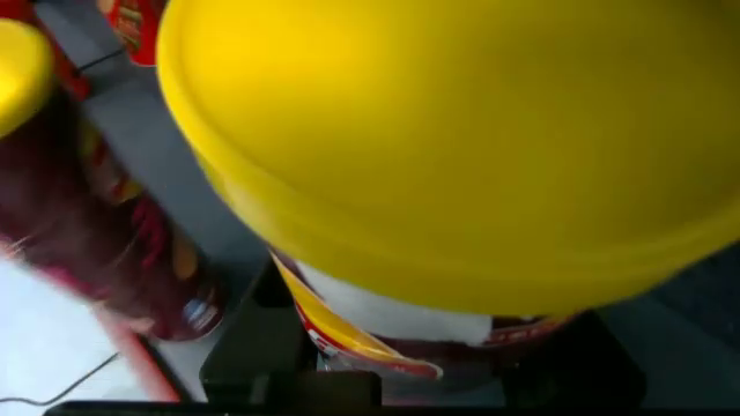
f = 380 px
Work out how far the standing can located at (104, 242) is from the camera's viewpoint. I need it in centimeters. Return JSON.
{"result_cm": 15.7}
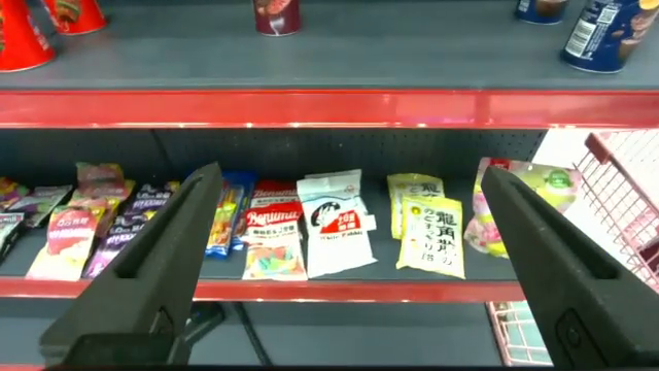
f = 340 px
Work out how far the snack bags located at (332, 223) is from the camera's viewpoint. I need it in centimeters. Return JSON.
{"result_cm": 69.8}
